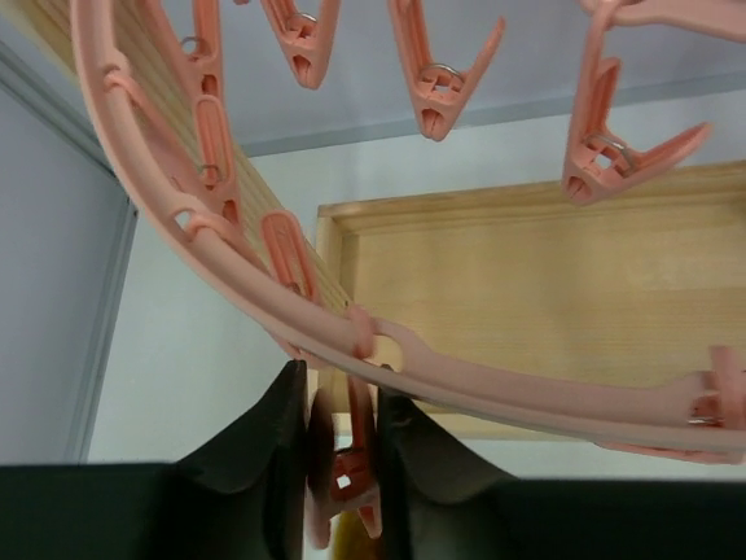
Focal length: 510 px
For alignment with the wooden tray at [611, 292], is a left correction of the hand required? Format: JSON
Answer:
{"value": false}
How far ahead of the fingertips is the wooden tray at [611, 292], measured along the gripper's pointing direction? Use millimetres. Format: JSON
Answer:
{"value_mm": 240}
